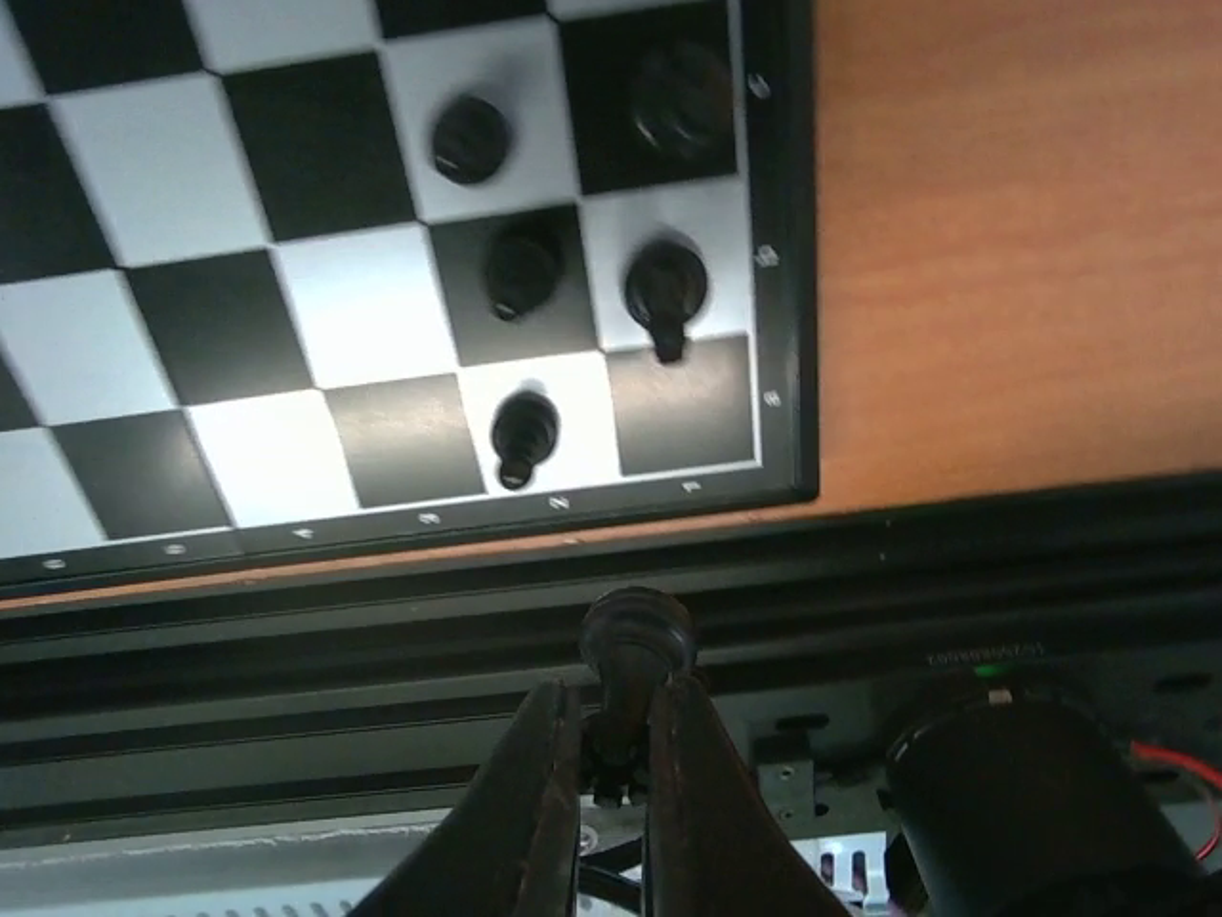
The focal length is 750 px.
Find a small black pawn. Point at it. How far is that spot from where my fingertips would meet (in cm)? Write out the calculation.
Where the fingertips would meet: at (620, 722), depth: about 9.5 cm
Small black pawn: at (527, 421), depth: about 16.5 cm
Forward = object depth - fingertip depth = 16.5 - 9.5 = 7.0 cm
Right of the fingertips: about -2.0 cm
Down from the fingertips: about -4.2 cm
Straight-line distance = sqrt(forward^2 + right^2 + down^2) = sqrt(7.0^2 + (-2.0)^2 + (-4.2)^2) = 8.4 cm
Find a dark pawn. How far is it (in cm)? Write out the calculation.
Location: (680, 86)
Edges: (632, 101), (732, 101)
Size in pixels = 732 - 632 = 100 px
True size: about 1.8 cm
Depth = focal length * true size / size in pixels = 750 * 1.8 / 100 = 13.5 cm
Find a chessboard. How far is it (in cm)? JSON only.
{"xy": [371, 276], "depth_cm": 15.3}
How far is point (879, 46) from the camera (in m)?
0.150
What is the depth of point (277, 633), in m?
0.228
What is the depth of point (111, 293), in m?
0.154
